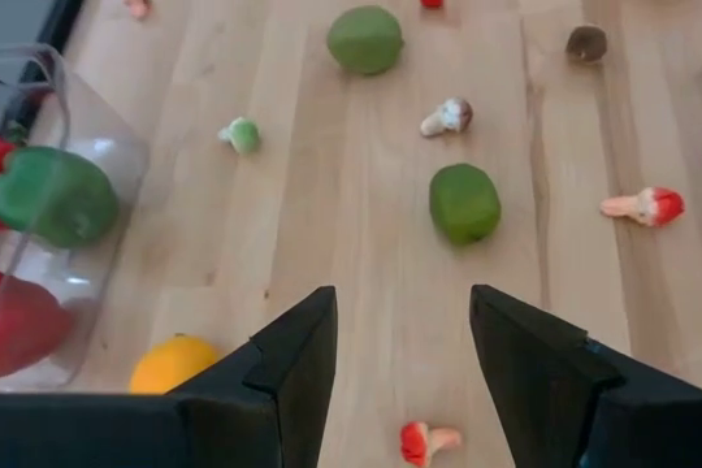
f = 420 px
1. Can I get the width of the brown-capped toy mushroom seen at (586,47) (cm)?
It measures about 2.7 centimetres.
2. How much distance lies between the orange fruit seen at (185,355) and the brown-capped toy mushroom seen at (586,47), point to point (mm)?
Around 350 millimetres, point to point.
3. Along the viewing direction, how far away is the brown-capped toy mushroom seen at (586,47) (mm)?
Roughly 303 millimetres from the viewpoint.
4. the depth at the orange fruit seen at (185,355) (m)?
Around 0.265 metres.
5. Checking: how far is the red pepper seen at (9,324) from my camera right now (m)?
Estimated at 0.281 metres.
